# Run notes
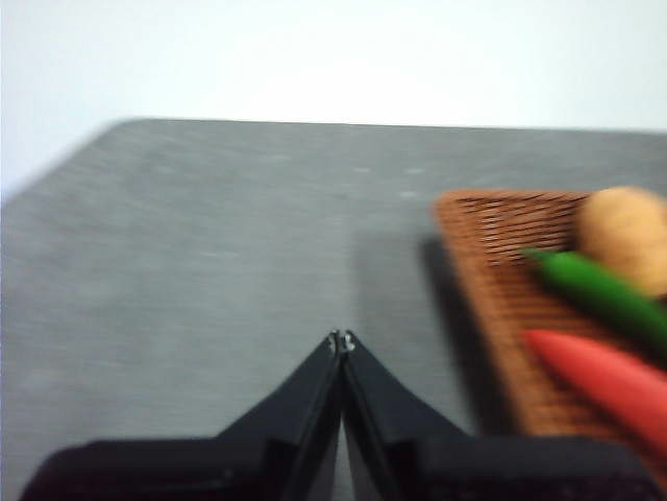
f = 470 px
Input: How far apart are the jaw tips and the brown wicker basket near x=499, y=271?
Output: 29.2 cm.
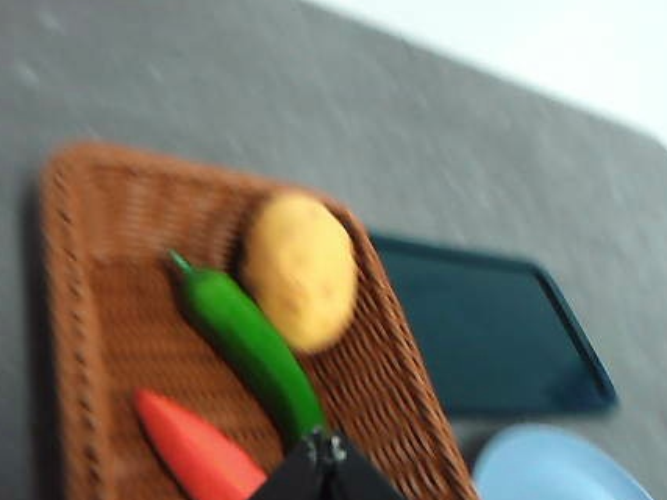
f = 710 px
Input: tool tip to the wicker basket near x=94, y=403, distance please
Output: 17.8 cm.
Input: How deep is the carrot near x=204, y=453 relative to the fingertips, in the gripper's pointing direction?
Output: 17.2 cm.
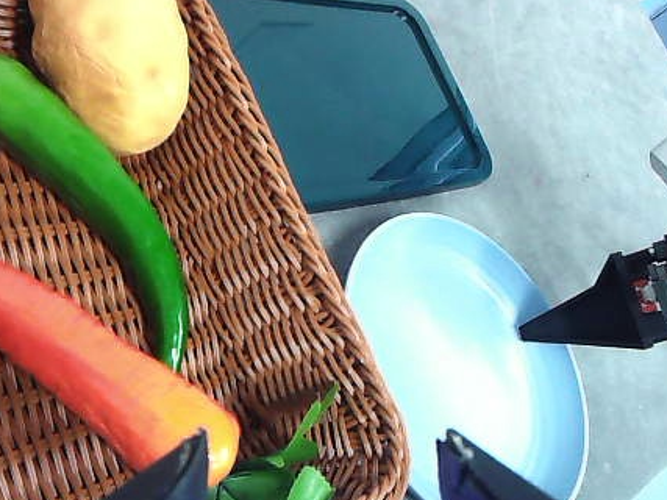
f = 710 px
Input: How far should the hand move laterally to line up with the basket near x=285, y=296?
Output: Left: 2.0 cm.
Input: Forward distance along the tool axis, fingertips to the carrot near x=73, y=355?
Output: 13.3 cm.
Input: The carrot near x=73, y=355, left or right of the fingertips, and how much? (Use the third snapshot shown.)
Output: Left: 9.4 cm.
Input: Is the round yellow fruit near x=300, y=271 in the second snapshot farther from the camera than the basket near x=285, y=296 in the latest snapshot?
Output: Yes.
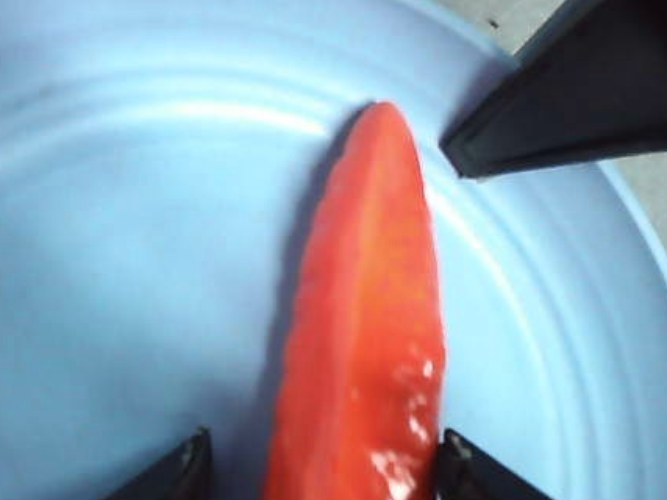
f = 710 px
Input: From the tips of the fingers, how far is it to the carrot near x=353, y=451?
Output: 0.9 cm.
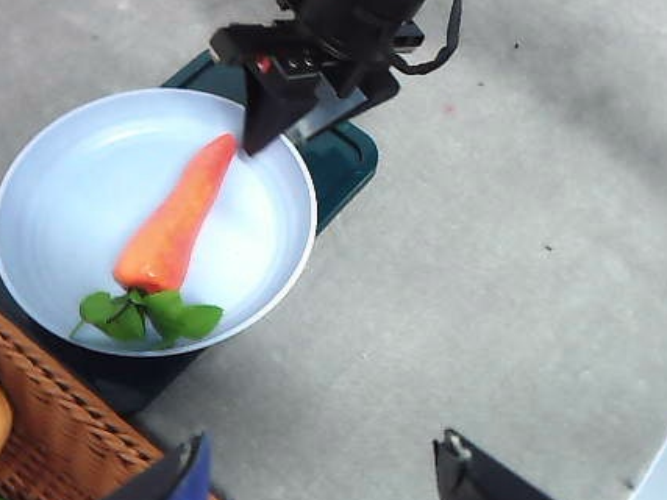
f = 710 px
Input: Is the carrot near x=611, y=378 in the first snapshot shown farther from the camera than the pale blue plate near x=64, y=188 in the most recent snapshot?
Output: No.
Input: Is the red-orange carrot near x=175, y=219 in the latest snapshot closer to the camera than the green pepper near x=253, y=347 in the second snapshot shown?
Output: No.
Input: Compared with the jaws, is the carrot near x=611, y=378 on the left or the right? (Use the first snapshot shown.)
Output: Right.
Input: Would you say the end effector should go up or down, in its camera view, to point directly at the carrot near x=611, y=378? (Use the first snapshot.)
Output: Down.
